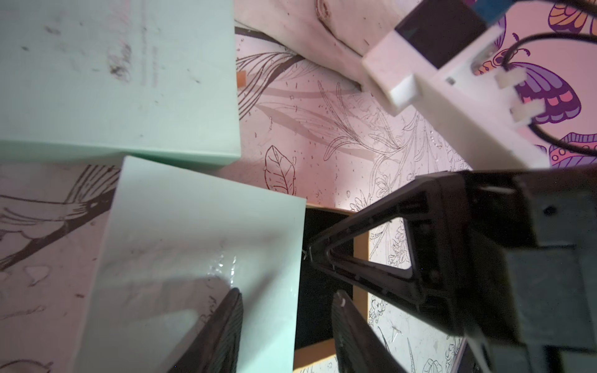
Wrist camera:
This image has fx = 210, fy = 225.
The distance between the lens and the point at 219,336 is 6.8 centimetres.
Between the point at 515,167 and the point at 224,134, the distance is 12.6 centimetres.
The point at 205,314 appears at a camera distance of 9.0 centimetres.
